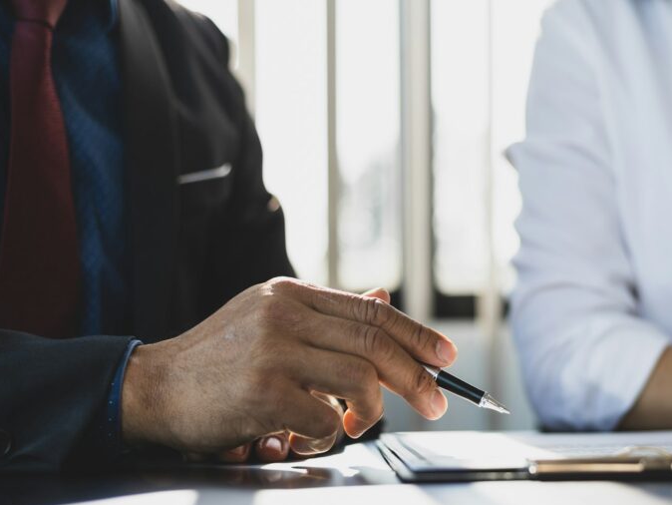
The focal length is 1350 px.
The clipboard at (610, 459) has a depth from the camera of 73.5 centimetres.
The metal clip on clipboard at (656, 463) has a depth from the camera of 73.2 centimetres.
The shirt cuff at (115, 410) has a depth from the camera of 81.1 centimetres.
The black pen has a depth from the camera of 84.1 centimetres.
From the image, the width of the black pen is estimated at 0.9 centimetres.
